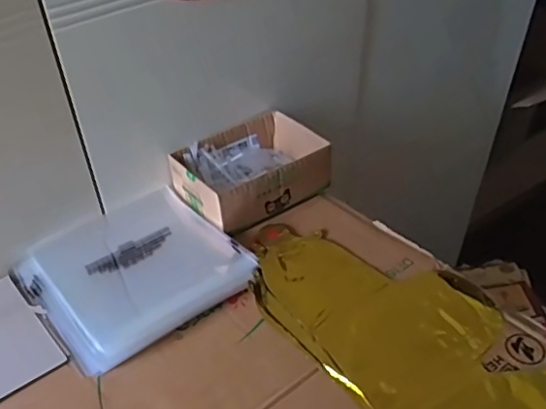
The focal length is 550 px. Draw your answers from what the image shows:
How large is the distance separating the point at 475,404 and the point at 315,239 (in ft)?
0.881

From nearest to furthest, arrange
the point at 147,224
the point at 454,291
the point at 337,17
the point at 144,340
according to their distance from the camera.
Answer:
1. the point at 144,340
2. the point at 454,291
3. the point at 147,224
4. the point at 337,17

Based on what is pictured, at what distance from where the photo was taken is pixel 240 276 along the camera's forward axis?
642 mm

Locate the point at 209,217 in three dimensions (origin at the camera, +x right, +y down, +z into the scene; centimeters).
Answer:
(-8.2, 1.8, 70.9)

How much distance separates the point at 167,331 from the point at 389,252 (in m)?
0.289

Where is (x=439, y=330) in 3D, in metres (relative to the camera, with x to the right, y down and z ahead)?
(0.179, 0.137, 0.596)

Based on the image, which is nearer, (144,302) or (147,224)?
(144,302)

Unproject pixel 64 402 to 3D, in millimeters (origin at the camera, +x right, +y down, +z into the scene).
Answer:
(-207, 197, 524)

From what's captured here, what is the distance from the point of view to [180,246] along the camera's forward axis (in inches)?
26.79

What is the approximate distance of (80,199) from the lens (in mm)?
714

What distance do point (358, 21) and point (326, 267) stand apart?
1.279 ft

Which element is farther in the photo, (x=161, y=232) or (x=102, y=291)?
(x=161, y=232)

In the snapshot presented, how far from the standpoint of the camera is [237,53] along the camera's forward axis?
3.016 ft

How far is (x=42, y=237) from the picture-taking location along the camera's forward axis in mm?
684

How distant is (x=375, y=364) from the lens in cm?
55.6

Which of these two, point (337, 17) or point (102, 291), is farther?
point (337, 17)

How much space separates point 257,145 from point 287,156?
4.7 cm

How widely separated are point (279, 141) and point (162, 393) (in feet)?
1.410

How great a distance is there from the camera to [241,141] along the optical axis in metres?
0.812

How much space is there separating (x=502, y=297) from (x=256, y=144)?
23.11 inches

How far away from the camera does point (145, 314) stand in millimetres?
602

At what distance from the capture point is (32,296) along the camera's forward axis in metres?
0.630

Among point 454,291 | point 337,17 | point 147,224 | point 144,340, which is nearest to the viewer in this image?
point 144,340
